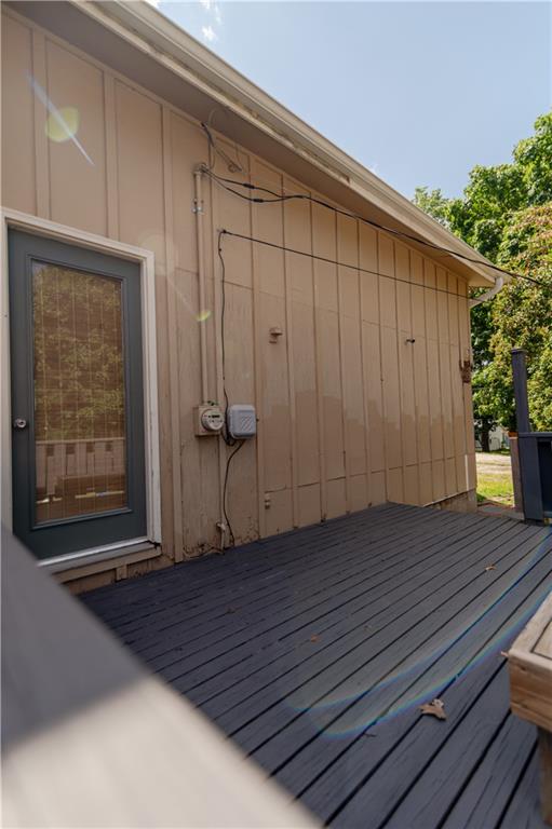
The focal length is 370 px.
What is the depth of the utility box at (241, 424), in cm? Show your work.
Edges: (241, 404), (241, 440)
True size ≈ 30.1 cm
Size in pixels = 440 - 404 = 36 px
Depth = focal length * true size / size in pixels = 370 * 30.1 / 36 = 309.4 cm
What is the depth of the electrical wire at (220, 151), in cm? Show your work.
Edges: (201, 123), (240, 174)
True size ≈ 53.3 cm
Size in pixels = sqrt((240 - 201)^2 + (174 - 123)^2) = 64 px
Depth = focal length * true size / size in pixels = 370 * 53.3 / 64 = 308.1 cm
